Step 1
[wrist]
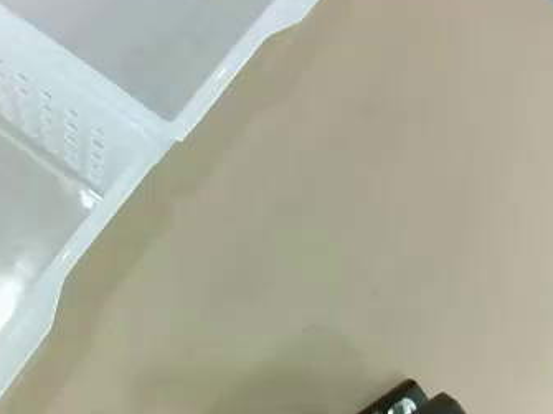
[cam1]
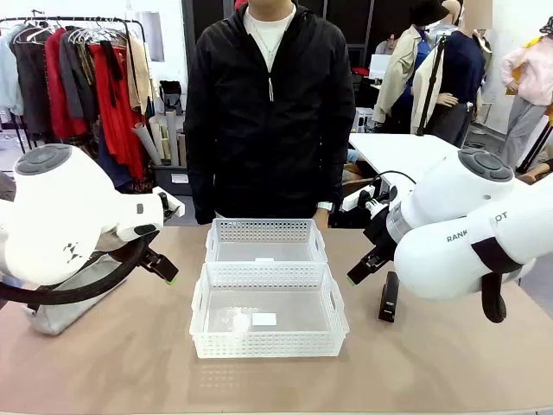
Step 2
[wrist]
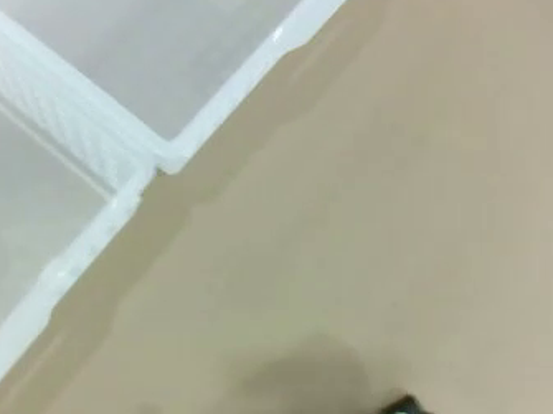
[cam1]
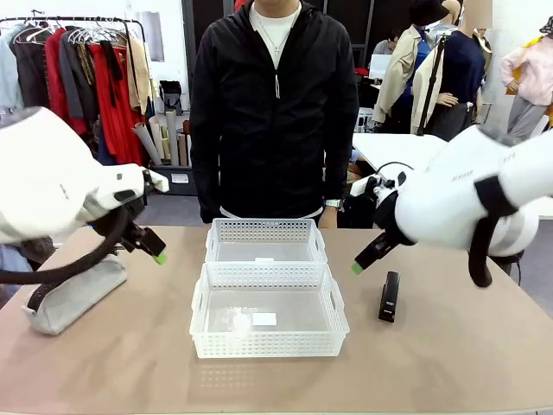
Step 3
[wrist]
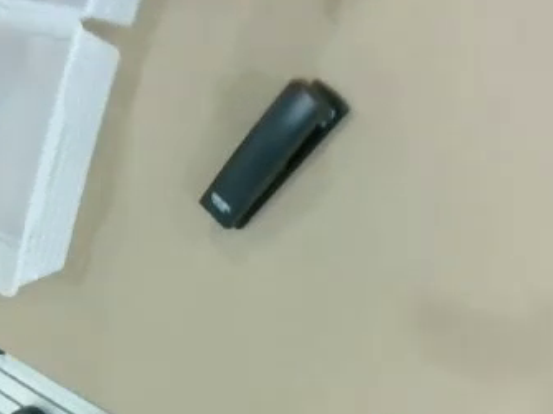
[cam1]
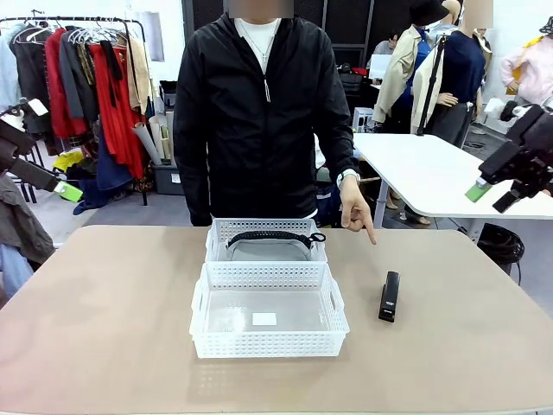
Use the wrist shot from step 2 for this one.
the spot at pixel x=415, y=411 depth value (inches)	10.7
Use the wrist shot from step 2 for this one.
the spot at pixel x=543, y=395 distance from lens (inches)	11.6
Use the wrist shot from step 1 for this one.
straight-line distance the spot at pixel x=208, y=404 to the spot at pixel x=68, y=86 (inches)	5.8
